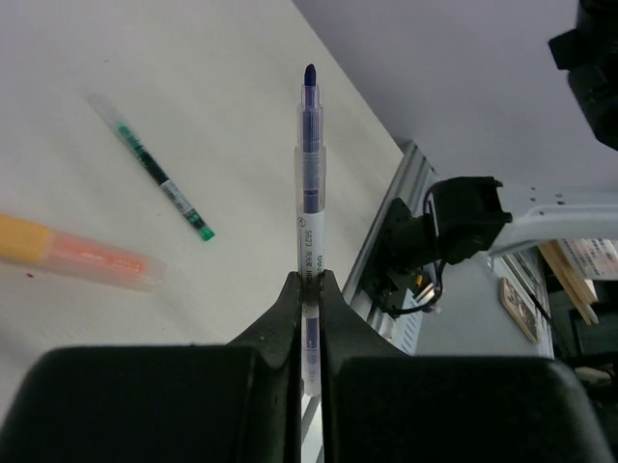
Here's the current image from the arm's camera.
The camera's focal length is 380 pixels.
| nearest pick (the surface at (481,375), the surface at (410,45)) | the surface at (481,375) |
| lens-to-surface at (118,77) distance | 32.0 cm |
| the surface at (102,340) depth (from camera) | 23.8 cm |
